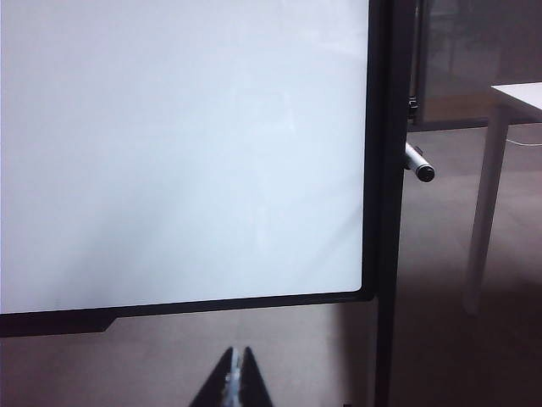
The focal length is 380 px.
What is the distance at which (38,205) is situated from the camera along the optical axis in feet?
1.402

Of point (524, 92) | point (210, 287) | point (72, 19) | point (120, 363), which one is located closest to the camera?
point (72, 19)

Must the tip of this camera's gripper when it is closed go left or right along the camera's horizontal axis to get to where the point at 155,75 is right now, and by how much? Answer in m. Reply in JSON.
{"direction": "left", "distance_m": 0.105}

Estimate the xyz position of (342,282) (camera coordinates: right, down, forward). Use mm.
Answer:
(83, 100, 480)

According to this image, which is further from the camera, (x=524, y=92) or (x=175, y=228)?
(x=524, y=92)

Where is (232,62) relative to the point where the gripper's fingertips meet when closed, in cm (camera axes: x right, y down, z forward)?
(-3.1, -16.7, 26.4)

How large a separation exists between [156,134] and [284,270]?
216 millimetres

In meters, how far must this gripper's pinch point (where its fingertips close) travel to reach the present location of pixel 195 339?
1.443

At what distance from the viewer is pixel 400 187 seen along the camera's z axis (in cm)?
40.6

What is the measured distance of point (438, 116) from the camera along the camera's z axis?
3.045m

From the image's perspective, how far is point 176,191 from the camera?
1.378 feet

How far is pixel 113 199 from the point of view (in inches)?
16.71

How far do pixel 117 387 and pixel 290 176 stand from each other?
3.930 feet

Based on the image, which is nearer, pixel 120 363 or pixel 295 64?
pixel 295 64

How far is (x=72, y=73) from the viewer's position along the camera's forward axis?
363mm

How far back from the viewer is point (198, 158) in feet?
1.322

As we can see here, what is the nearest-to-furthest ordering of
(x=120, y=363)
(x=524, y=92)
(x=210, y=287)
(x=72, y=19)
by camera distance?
(x=72, y=19) → (x=210, y=287) → (x=524, y=92) → (x=120, y=363)

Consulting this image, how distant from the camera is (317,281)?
1.571ft

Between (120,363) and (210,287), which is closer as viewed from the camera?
(210,287)

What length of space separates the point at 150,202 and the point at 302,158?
0.175 meters

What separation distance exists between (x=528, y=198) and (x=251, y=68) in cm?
227.5

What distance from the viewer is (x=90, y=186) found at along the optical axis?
417mm

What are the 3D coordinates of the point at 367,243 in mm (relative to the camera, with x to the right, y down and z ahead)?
(108, 49, 451)

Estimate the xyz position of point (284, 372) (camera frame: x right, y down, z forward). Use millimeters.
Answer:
(30, 557, 1266)

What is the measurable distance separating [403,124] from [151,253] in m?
0.315

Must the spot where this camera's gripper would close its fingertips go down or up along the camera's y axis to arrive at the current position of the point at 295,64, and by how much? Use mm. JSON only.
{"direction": "up", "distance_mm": 166}

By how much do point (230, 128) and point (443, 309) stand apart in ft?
4.395
